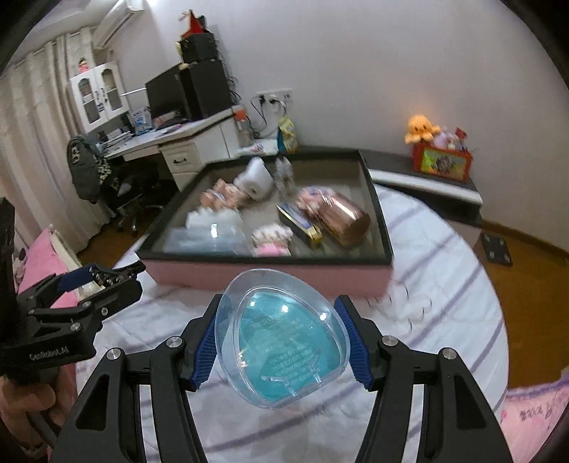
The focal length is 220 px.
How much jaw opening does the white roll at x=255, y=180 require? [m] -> 0.052
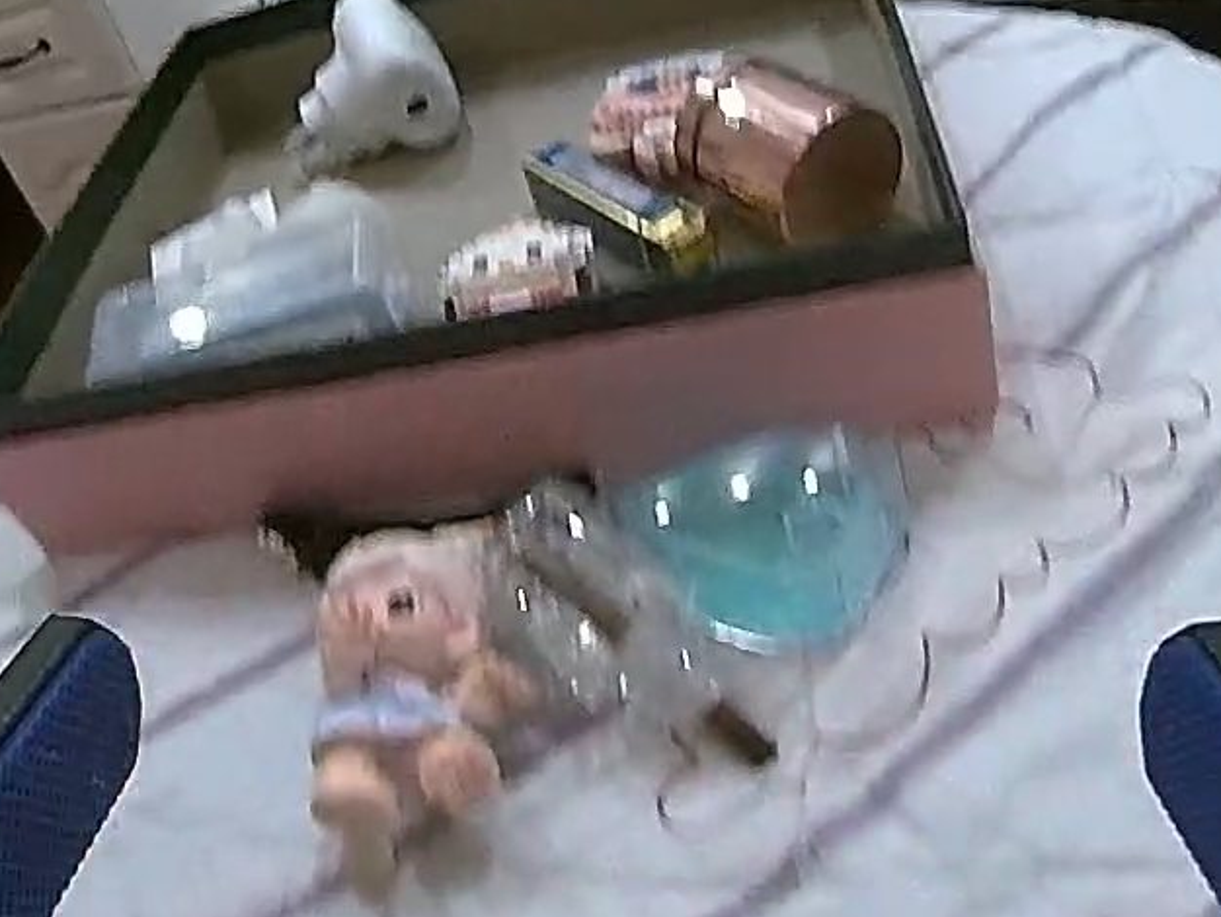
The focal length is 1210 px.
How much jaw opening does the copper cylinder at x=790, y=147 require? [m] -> 0.039
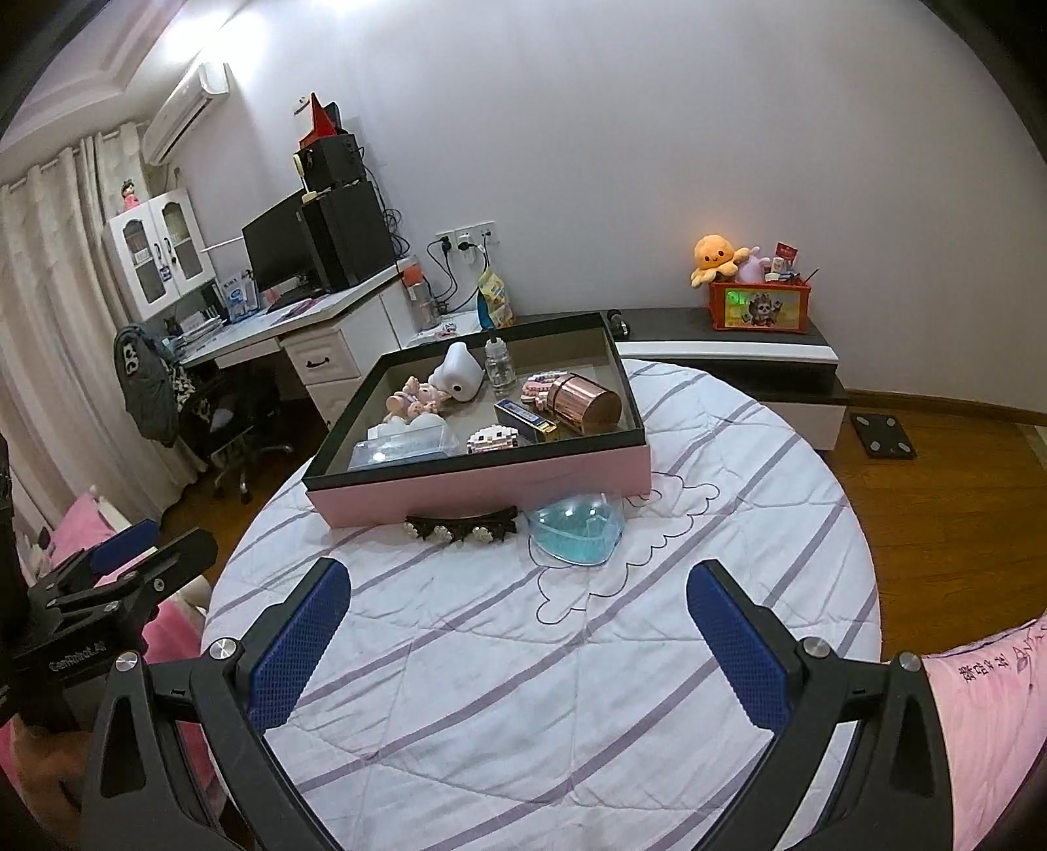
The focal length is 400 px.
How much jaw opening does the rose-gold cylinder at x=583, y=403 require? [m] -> 0.043
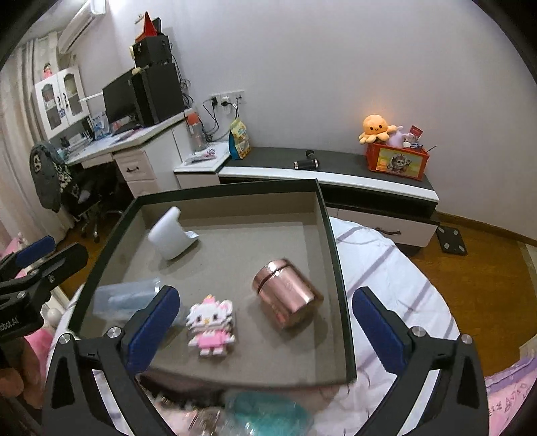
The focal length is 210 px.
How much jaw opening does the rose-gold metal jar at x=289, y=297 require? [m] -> 0.059
